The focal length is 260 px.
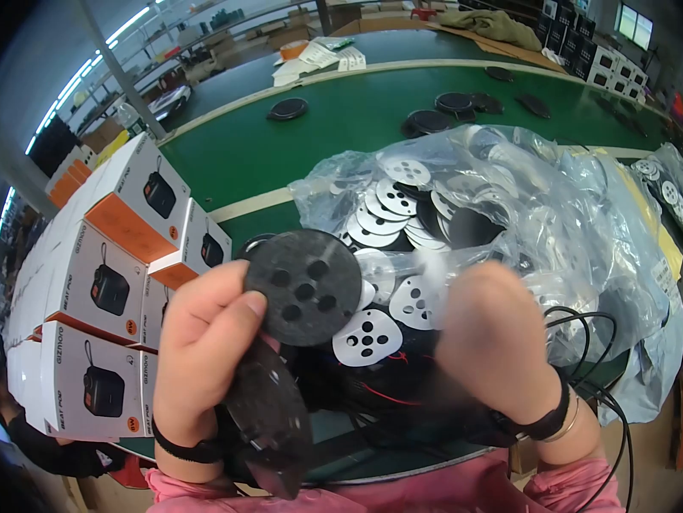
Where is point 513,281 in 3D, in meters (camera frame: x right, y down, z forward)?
(0.101, 0.015, 0.130)

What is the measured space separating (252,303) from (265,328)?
0.068 feet

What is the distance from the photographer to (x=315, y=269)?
0.130 metres

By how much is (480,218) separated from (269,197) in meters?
0.307

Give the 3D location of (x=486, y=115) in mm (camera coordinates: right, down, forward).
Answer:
(312, -312, 452)

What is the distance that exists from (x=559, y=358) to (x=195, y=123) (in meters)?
0.988

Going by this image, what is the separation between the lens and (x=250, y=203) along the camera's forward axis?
1.362 feet

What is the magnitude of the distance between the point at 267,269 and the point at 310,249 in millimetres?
23

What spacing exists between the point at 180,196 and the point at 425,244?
0.297 m

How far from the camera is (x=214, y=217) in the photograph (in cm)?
42.2

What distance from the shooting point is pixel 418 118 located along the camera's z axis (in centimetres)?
46.2

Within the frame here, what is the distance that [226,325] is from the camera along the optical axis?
10.5 cm

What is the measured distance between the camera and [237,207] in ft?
1.378

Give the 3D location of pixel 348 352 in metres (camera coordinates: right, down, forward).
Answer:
(0.006, 0.083, 0.219)

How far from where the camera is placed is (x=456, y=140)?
341 millimetres

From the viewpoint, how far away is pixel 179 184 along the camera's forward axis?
27.6cm

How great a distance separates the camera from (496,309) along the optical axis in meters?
0.125
